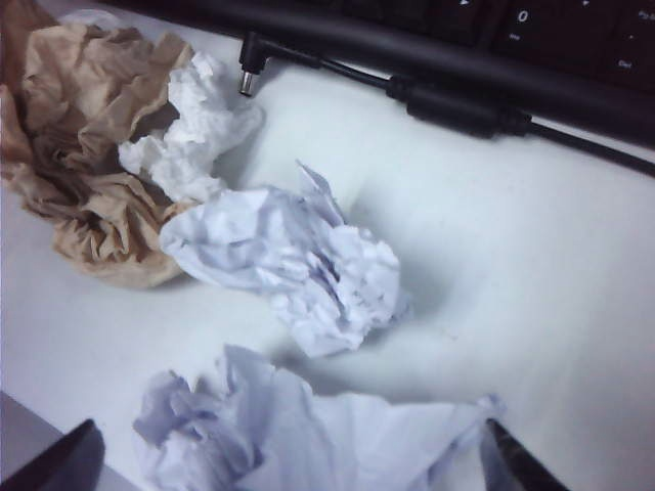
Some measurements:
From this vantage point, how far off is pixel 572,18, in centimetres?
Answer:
17.0
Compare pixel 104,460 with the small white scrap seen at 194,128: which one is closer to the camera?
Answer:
pixel 104,460
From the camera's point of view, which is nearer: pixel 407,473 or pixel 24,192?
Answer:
pixel 407,473
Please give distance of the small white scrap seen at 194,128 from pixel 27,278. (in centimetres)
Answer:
10.2
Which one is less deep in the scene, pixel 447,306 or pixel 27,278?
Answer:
pixel 447,306
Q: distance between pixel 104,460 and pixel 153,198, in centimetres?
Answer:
12.4
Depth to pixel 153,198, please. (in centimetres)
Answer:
18.9
